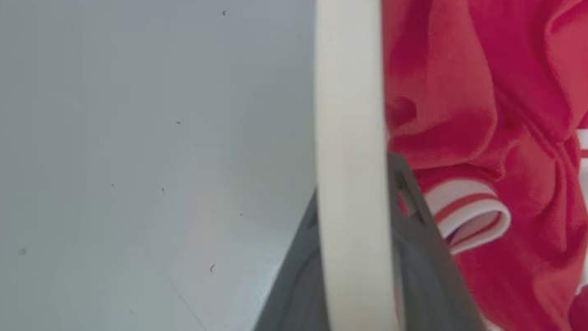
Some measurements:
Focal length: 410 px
Operator: Range to point [204, 247]?
A. 121 mm
B. 237 mm
C. 465 mm
D. 911 mm
Robot: B. 237 mm
Operator: Of the two, point [195, 64] and point [585, 100], which one is farther back?
A. point [195, 64]
B. point [585, 100]
Robot: A. point [195, 64]
Operator: How far would I have to move to get from point [195, 64] to point [153, 203] in a straight line?
A. 79 mm
B. 170 mm
Robot: A. 79 mm
Operator: How far away does point [153, 203] sit from the point where this was shot?
A. 32 mm
B. 62 mm
C. 123 mm
D. 242 mm
Robot: D. 242 mm
Operator: I want to know how far point [26, 16] is from the camera.
A. 238 mm
B. 364 mm
Robot: A. 238 mm
Operator: Give the 3D distance separating point [173, 55] and point [204, 247].
A. 51 mm
B. 106 mm
C. 24 mm
Robot: B. 106 mm
Operator: What is the distance between the camera and point [43, 83]?
A. 666 mm
B. 242 mm
C. 402 mm
D. 1105 mm
Robot: B. 242 mm
